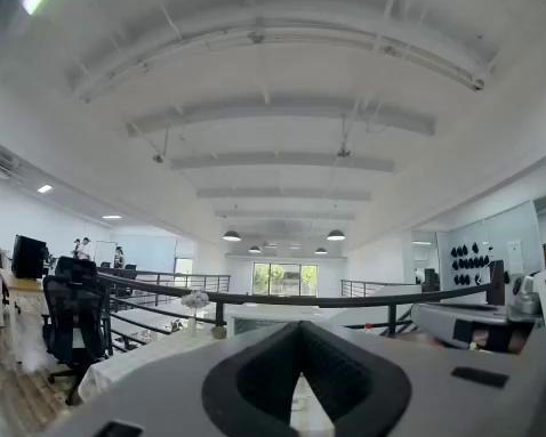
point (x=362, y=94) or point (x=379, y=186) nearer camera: point (x=362, y=94)
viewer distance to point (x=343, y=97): 7.2 feet
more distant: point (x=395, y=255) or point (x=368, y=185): point (x=368, y=185)
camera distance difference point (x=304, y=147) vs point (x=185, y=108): 3.1 feet
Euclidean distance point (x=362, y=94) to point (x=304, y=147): 5.3 feet
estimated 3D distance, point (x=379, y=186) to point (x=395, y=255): 6.5 feet
